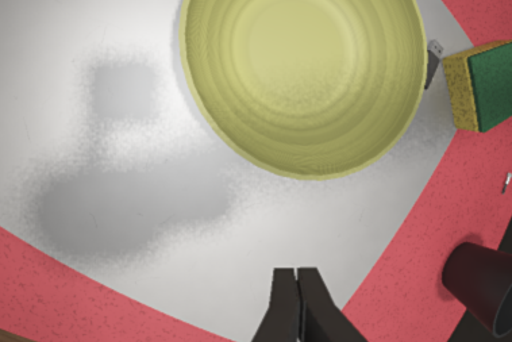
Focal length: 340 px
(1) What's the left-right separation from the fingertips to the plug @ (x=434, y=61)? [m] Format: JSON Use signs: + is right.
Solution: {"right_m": 0.122}
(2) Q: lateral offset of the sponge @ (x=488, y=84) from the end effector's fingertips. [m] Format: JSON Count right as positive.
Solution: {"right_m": 0.167}
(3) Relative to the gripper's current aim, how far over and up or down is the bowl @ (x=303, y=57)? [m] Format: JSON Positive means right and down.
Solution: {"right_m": 0.014, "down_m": -0.090}
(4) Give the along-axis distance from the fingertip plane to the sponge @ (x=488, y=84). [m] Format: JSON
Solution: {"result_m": 0.136}
